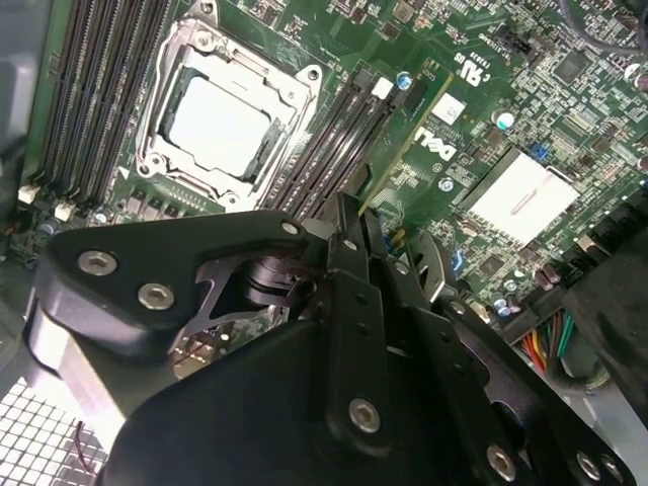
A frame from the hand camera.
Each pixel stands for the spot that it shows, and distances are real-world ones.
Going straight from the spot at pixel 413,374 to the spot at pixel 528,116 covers 17 centimetres.
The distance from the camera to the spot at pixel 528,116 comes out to 20 centimetres.
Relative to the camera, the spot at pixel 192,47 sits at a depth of 19 centimetres.
